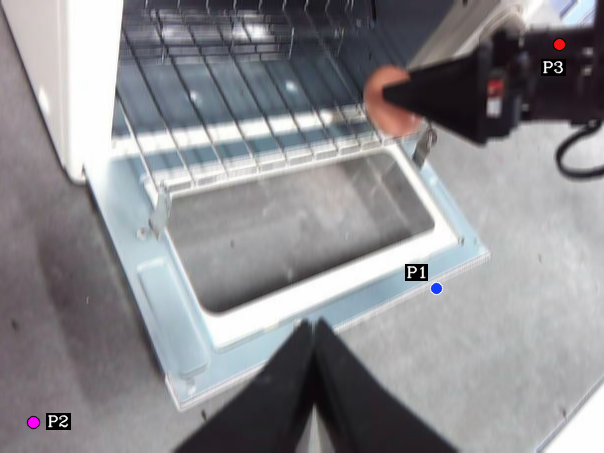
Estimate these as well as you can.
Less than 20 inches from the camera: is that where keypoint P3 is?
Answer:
Yes
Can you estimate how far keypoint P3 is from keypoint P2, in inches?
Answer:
14.9 inches
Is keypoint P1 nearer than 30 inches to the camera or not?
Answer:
Yes
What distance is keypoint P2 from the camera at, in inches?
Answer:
10.0 inches
